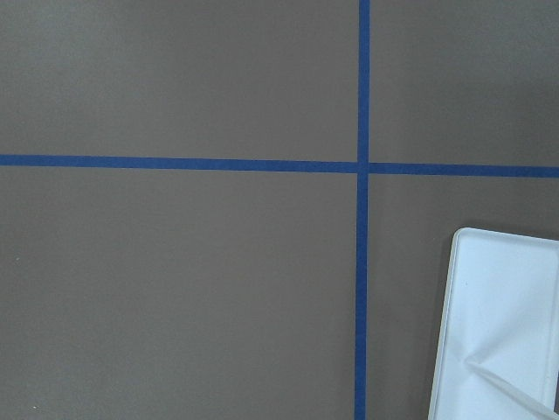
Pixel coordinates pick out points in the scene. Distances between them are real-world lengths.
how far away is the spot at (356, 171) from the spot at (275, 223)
3.4 inches

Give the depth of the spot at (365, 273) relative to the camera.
14.3 inches

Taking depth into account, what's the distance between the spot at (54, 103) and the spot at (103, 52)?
2.5 inches

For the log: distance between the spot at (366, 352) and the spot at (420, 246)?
4.2 inches

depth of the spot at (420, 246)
14.4 inches

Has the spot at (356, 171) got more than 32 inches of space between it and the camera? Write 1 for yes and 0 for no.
0

